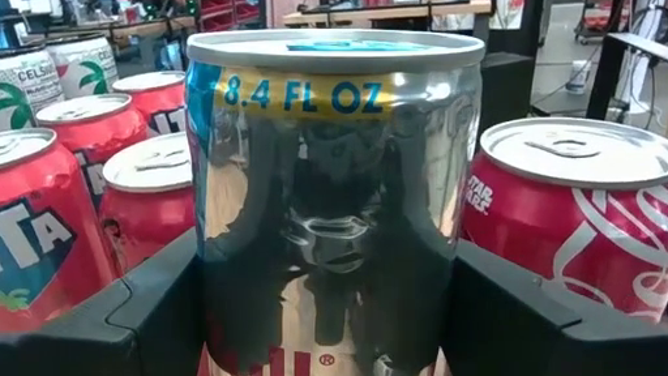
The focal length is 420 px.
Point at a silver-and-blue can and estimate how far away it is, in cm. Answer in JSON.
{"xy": [332, 192], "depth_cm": 6.3}
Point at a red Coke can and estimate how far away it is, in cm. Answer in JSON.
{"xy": [583, 226], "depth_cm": 11.5}
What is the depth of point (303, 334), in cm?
7.2
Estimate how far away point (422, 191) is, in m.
0.066
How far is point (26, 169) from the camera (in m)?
0.180
